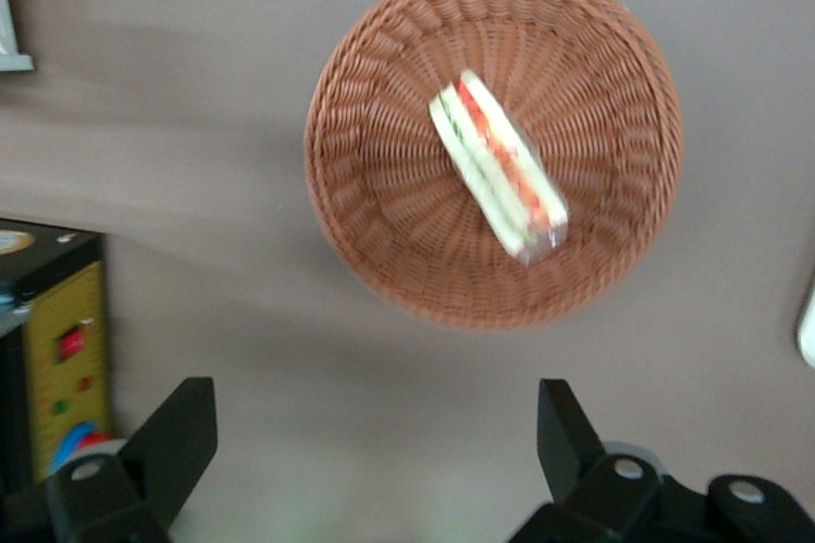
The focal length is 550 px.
To grasp the sandwich, the gripper must open about two inches.
The scene depth at the sandwich is fifteen inches.
